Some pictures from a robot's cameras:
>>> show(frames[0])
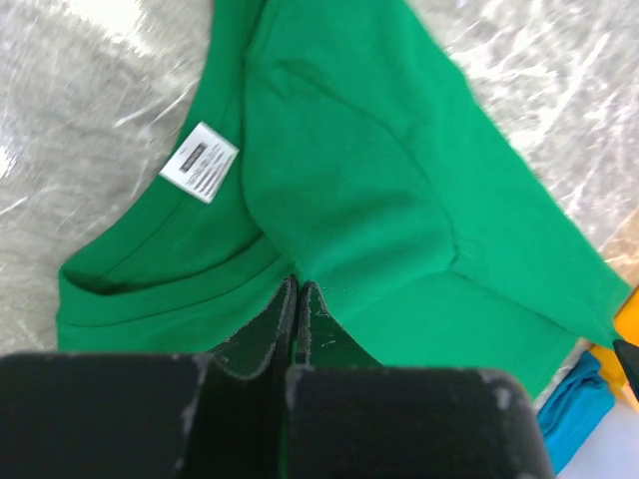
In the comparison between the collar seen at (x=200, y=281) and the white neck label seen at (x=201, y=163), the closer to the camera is the white neck label.
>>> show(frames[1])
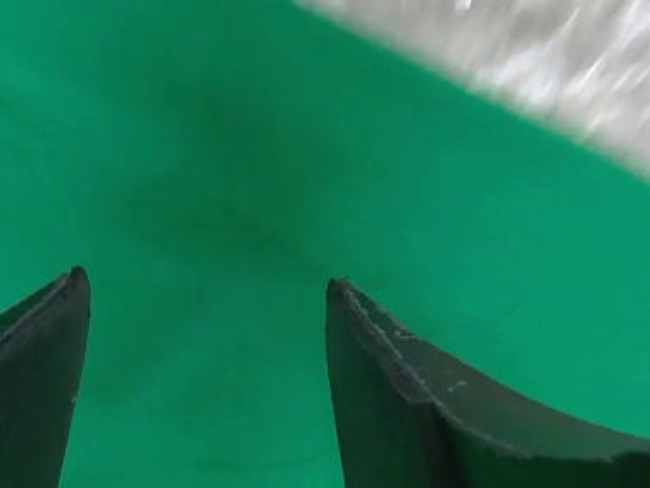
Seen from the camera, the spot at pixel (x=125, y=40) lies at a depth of 198 millimetres.
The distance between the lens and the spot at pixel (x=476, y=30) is 236 millimetres.
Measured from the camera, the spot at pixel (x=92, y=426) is 245 millimetres away.
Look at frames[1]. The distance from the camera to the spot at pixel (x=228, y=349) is 247 millimetres.
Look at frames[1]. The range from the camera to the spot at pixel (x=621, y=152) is 272 millimetres.
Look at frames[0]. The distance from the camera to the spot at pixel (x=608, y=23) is 312 millimetres.
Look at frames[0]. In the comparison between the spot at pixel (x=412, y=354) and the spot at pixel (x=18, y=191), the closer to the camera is the spot at pixel (x=18, y=191).
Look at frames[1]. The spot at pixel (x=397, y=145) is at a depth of 238 millimetres.
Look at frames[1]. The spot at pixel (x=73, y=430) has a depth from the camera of 244 millimetres.
